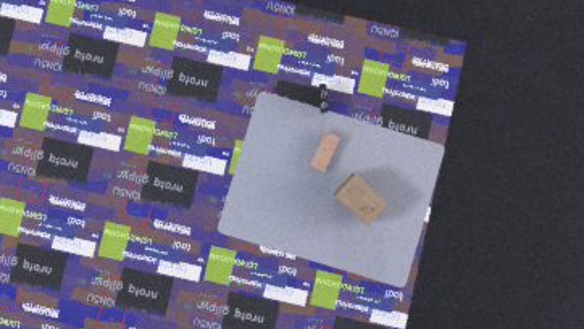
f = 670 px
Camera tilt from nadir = 2 degrees
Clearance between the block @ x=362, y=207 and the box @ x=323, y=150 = 0.035 m
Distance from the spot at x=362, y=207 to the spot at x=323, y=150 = 0.120 m
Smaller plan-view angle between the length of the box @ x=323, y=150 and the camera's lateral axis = 64 degrees
